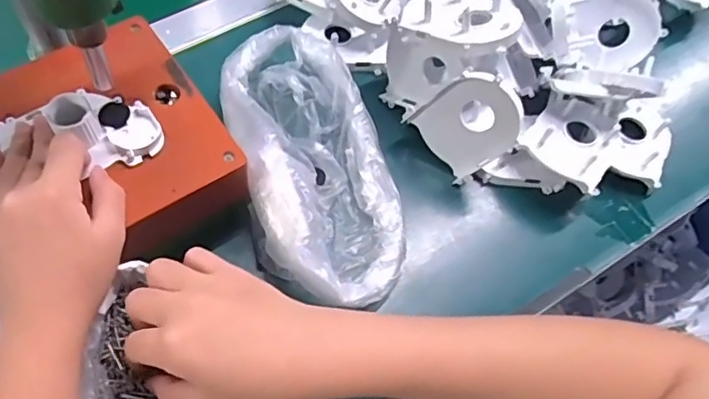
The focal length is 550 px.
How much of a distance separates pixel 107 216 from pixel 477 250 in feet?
0.88

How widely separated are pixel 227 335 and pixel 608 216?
0.33 meters

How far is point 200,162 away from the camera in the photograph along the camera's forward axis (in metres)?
0.35

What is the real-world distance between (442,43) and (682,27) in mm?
306

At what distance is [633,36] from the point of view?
523 millimetres

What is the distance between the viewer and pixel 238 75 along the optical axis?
0.44 meters

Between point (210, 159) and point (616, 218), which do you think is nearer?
point (210, 159)

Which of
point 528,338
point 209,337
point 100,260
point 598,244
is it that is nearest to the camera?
point 209,337

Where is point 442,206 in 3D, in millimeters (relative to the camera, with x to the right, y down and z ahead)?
(67, 7, 450)

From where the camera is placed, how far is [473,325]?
1.044 ft

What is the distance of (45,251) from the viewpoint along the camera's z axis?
271 mm

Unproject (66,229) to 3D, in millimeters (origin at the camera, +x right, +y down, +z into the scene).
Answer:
(-154, 16, 278)

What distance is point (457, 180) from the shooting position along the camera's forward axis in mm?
459

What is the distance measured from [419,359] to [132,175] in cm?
20.8

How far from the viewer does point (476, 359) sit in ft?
1.00

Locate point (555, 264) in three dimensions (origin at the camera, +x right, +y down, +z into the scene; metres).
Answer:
(0.149, 0.052, 0.439)

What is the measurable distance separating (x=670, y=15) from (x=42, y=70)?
1.842ft

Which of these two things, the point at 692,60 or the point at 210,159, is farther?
the point at 692,60

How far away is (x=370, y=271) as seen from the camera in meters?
0.40

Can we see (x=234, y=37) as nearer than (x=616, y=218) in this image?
No

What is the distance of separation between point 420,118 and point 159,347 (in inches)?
10.94

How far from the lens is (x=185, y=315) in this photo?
26.8cm

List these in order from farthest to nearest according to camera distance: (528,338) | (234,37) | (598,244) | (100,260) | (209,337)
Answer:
(234,37), (598,244), (528,338), (100,260), (209,337)
